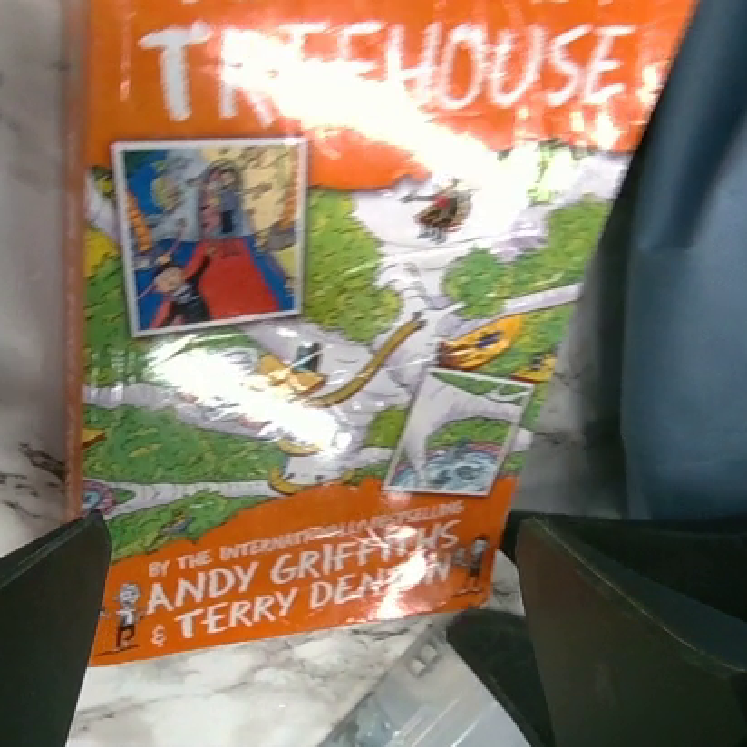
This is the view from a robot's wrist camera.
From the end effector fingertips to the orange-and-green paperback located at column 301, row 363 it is 1.7 inches.
